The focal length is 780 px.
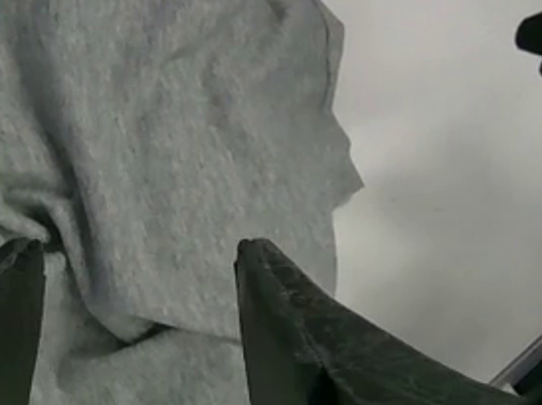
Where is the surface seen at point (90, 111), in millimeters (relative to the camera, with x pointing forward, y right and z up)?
(271, -65, 33)

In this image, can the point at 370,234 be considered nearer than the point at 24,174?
No

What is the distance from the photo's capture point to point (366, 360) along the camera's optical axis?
0.289 feet

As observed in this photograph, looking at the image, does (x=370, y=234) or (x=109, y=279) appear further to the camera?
(x=370, y=234)

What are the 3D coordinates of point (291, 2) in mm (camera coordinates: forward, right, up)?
(360, 9, 93)

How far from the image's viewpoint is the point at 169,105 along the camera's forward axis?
29.7cm

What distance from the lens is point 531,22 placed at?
0.344m

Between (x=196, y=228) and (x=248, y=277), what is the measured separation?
15.8 cm

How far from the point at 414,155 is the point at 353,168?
0.063m

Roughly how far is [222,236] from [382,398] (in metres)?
0.224

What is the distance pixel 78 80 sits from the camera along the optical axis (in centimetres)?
27.0

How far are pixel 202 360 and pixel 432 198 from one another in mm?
208

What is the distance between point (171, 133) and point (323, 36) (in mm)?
118

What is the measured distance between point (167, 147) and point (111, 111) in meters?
0.025

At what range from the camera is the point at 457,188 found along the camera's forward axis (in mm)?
468

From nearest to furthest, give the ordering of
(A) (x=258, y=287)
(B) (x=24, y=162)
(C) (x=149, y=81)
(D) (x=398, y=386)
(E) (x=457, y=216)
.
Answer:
(D) (x=398, y=386), (A) (x=258, y=287), (B) (x=24, y=162), (C) (x=149, y=81), (E) (x=457, y=216)

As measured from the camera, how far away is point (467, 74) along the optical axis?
0.501 metres

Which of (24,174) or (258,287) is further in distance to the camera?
(24,174)

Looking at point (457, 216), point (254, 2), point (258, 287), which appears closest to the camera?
point (258, 287)

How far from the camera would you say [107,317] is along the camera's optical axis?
0.274m

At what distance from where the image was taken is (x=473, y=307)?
45.1cm

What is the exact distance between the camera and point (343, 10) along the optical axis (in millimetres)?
445

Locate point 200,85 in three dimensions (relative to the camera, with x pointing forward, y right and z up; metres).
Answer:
(0.314, -0.029, 0.048)
